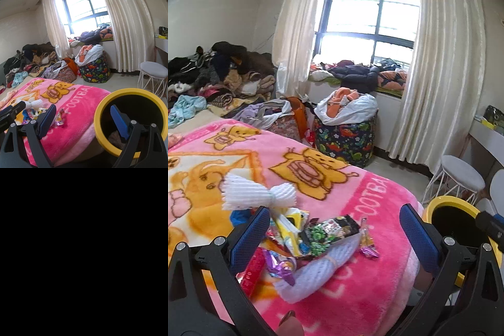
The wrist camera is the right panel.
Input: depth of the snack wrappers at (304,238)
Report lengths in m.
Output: 0.211 meters.
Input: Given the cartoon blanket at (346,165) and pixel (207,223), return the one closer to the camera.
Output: Pixel (207,223).
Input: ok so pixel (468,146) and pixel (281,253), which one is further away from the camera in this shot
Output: Pixel (468,146).
